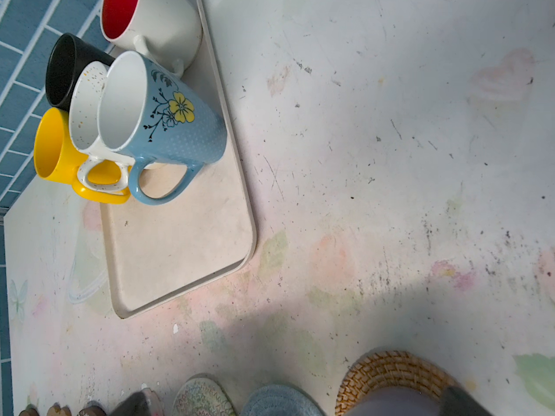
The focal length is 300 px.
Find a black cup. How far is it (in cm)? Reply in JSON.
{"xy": [75, 54], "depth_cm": 33.2}
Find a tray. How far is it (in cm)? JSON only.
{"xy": [177, 243], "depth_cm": 36.9}
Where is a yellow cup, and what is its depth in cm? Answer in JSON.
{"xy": [60, 160], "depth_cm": 33.6}
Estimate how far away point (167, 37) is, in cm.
33.2
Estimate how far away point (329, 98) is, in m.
0.272
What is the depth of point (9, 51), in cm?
44.5
